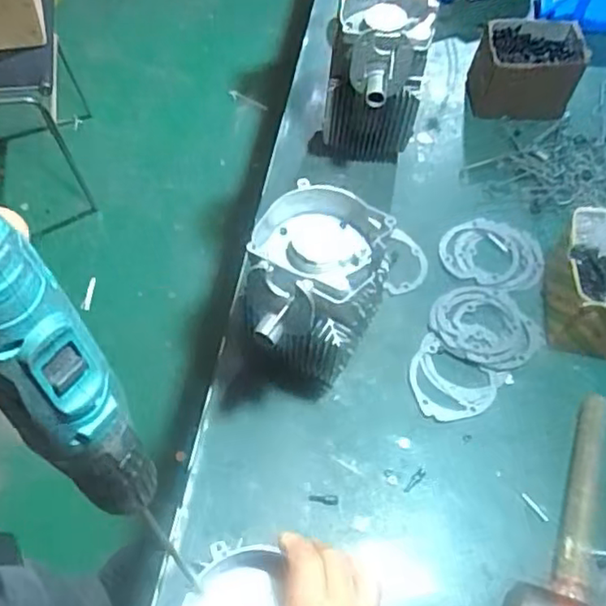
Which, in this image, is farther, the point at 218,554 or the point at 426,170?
the point at 426,170

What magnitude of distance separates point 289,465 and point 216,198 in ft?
4.22

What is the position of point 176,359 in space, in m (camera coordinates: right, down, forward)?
(-0.333, 0.148, 1.644)

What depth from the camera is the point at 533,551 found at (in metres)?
0.66

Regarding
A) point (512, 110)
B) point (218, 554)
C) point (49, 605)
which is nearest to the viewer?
point (218, 554)

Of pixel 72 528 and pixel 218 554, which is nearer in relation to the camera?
pixel 218 554

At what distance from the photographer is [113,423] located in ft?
0.98

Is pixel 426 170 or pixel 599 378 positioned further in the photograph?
pixel 426 170

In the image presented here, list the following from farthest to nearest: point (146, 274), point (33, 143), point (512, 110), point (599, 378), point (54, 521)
point (33, 143), point (146, 274), point (54, 521), point (512, 110), point (599, 378)

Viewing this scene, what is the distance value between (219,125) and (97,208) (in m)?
0.47

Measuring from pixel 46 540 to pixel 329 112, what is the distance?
1175 millimetres

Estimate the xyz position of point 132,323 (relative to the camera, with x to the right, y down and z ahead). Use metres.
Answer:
(-0.472, 0.057, 1.720)

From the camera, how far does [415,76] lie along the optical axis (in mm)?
836

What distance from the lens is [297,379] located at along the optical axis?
748mm

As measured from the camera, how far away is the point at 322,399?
2.432 feet

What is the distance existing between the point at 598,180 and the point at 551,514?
0.49 m

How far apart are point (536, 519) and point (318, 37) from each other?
2.799 feet

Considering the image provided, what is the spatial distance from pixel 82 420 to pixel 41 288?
0.213 ft

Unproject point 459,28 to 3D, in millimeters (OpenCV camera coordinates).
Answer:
(268, -477, 1158)

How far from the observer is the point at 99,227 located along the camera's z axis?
1815 mm

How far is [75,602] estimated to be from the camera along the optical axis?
39.14 inches

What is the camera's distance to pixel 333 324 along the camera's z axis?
64.3cm

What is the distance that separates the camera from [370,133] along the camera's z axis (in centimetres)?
91.0
